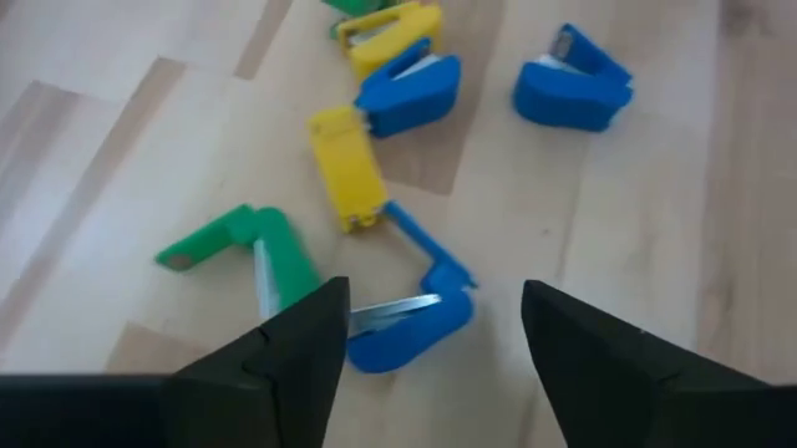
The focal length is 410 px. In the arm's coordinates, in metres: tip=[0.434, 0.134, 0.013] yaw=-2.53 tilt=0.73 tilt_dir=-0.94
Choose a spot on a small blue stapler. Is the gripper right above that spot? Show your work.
Small blue stapler: pixel (402, 325)
Going straight down, the gripper lands at: (436, 300)
Error right in the picture ≈ -0.010 m
Error up in the picture ≈ -0.008 m
Picture right, in the arm's axes = (cos(yaw), sin(yaw)) = (cos(-2.53), sin(-2.53)) = (-0.819, -0.574)
Picture up, in the arm's axes = (-sin(yaw), cos(yaw)) = (0.574, -0.819)
Move = error right * picture right + error up * picture up = -0.010 * (-0.819, -0.574) + (-0.008) * (0.574, -0.819) = (0.004, 0.012) m
Goal = tip + move = (0.434, 0.134) + (0.004, 0.012) = (0.438, 0.146) m
Distance to move = sqrt(0.004^2 + 0.012^2) = 0.013 m
Lined up (within 0.02 m)? 0.013 < 0.02, so yes
